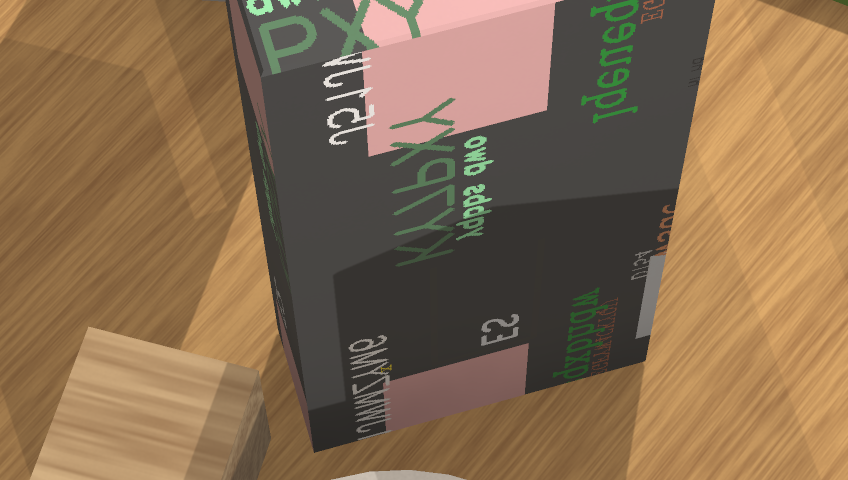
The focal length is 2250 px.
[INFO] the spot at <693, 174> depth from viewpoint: 0.598 m
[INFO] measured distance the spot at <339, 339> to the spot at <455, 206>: 0.056 m
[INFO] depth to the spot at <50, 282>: 0.585 m
